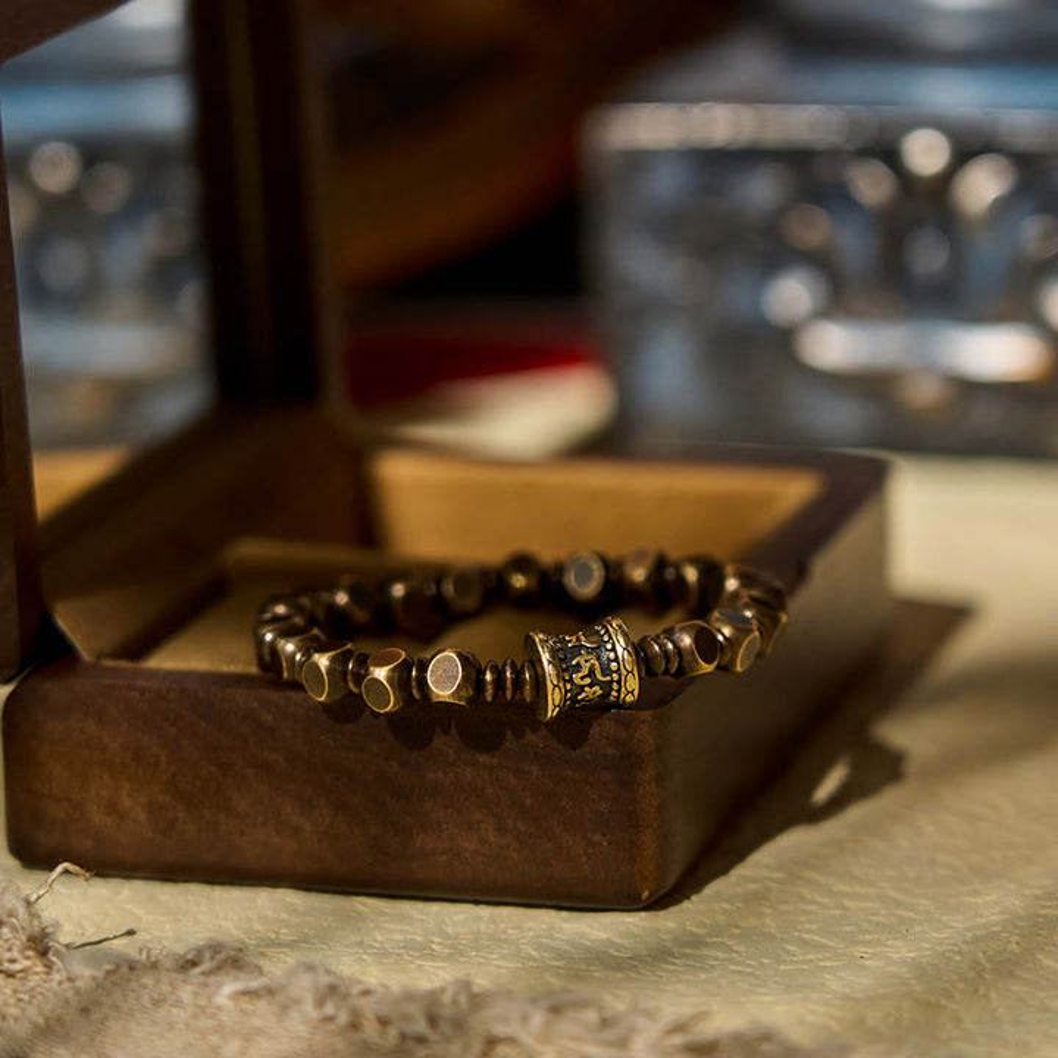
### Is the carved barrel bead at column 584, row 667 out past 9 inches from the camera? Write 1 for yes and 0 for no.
1

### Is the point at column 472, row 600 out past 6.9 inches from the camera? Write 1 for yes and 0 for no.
1

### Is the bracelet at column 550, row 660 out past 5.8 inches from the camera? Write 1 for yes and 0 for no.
1

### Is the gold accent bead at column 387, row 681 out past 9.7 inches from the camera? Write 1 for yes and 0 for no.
1

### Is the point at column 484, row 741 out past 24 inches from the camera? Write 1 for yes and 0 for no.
0

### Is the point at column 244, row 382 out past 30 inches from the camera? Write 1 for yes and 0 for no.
0

